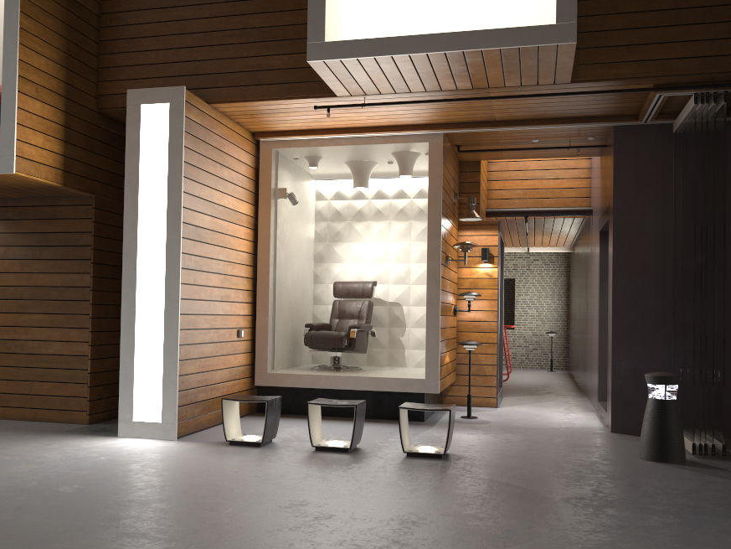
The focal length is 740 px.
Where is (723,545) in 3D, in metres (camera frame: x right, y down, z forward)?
(1.77, 1.34, 3.69)

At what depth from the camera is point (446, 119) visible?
743cm

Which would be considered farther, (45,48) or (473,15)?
(473,15)

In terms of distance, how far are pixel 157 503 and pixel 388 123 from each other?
184 inches

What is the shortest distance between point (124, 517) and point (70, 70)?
4570mm

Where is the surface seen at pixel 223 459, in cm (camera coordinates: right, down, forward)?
(-107, 140, 552)

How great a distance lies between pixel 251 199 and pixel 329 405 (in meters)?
2.96

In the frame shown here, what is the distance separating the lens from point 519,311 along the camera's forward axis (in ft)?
55.2

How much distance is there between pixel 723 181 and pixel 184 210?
4.53m

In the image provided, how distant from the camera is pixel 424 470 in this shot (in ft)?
17.4

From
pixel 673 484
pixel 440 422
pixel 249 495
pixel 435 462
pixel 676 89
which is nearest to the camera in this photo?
pixel 249 495

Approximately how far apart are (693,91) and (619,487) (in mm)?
3358

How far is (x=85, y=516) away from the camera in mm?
3892

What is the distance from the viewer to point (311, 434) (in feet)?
19.6

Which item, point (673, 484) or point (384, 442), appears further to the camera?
point (384, 442)

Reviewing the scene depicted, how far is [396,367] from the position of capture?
9.27 meters

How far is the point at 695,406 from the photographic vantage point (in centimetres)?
626

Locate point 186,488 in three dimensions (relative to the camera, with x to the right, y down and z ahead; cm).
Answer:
(-113, 134, 459)

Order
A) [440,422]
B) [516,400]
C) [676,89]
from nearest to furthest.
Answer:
[676,89] → [440,422] → [516,400]

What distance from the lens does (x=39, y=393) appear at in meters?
7.20

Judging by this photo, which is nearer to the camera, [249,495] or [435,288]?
[249,495]

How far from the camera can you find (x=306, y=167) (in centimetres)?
915

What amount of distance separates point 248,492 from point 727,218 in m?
5.33
